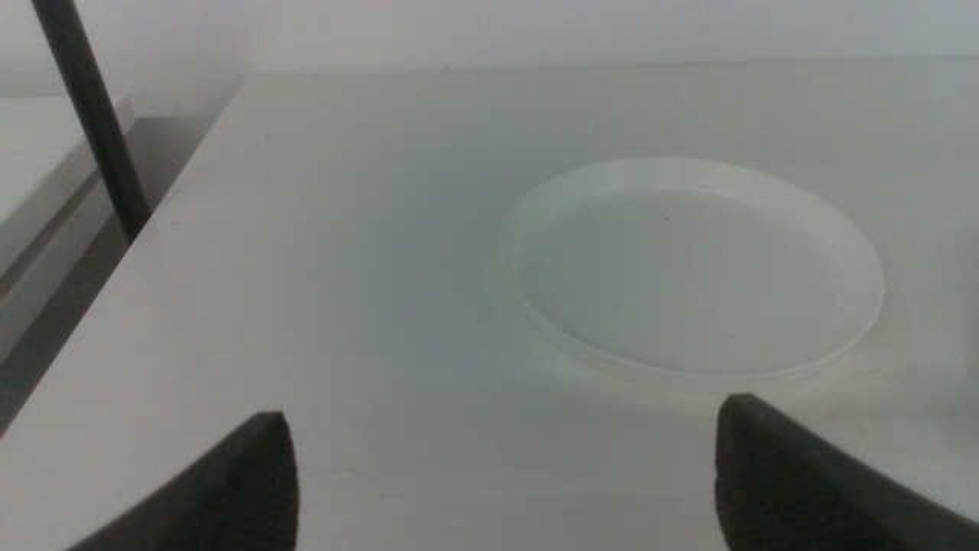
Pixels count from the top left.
1. How far from the tips of my gripper is the dark pole at (x=103, y=135)? I need it in inches. Format: JSON
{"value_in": 14.5}
2. distance gripper fingertips→the white dish at (x=695, y=274)? I need it in inches. Format: JSON
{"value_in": 10.7}
